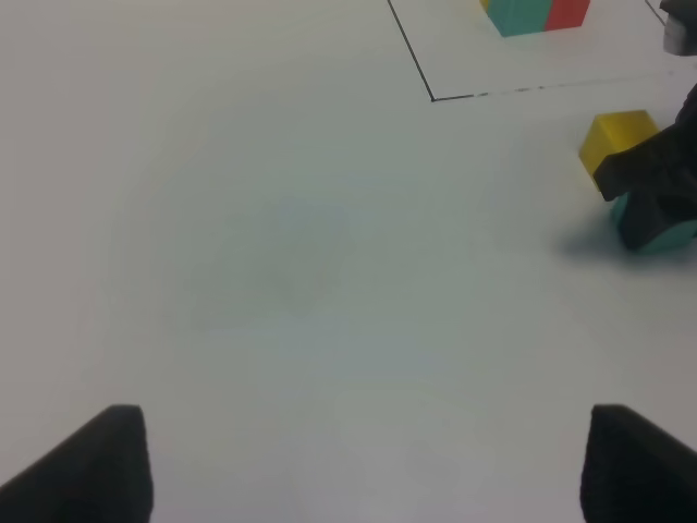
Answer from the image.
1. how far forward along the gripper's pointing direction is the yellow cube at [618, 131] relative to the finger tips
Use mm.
364 millimetres.
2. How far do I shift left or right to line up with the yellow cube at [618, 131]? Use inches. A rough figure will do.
Right by 7 inches.
